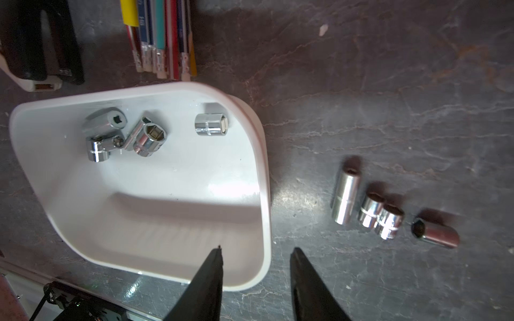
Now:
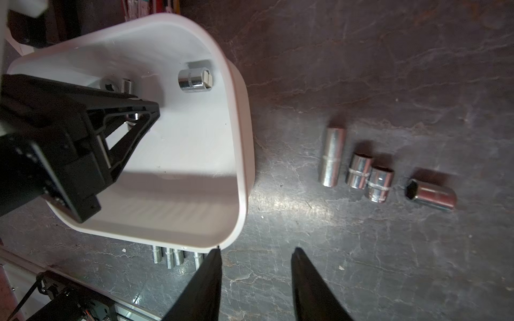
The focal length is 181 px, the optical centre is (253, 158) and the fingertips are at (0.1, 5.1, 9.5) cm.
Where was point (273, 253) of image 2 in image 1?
[284, 273]
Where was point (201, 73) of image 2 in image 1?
[218, 120]
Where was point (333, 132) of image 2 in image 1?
[348, 178]
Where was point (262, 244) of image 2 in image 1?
[274, 265]
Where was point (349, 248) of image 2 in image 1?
[356, 271]
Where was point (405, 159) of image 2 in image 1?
[413, 199]
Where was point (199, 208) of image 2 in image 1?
[215, 235]
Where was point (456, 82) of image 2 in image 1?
[467, 136]
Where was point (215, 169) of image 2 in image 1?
[231, 199]
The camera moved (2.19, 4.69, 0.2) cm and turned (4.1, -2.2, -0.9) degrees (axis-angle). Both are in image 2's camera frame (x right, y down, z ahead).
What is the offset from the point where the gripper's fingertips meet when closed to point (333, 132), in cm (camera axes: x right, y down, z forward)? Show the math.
Match in image 1: (348, 178)
Lens distortion: small
Without the rotation = (348, 178) rotated by (-4.1, 2.2, 0.9) degrees = (358, 193)
Parallax in y = 193 - 132 = 61 px
Pixels from centre = 193 - 158 = 35 px
Depth = (focal length * move down - pixels from centre * move ahead) / parallax = (181 * 4.69 - 35 * 0.2) / 61 = (848.89 - 7) / 61 = 841.89 / 61 = 13.8 cm
Right of the camera ≈ 6.1 cm
Down from the camera ≈ -1.8 cm
Offset = (right, down, depth) - fingertips = (6.1, -1.8, 13.8) - (0.1, 5.1, 9.5) = (6.0, -6.9, 4.3) cm
Between the fingers? no
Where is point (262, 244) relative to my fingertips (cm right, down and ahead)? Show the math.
Match in image 1: (274, 265)
Lens distortion: small
Without the rotation = (274, 265) rotated by (-4.1, 2.2, 0.9) degrees = (280, 284)
Parallax in y = 284 - 244 = 40 px
Pixels from centre = 284 - 158 = 126 px
Depth = (focal length * move down - pixels from centre * move ahead) / parallax = (181 * 4.69 - 126 * 0.2) / 40 = (848.89 - 25.2) / 40 = 823.69 / 40 = 20.6 cm
Right of the camera ≈ 1.0 cm
Down from the camera ≈ 9.1 cm
Offset = (right, down, depth) - fingertips = (1.0, 9.1, 20.6) - (0.1, 5.1, 9.5) = (0.9, 4.0, 11.1) cm
Between the fingers? no
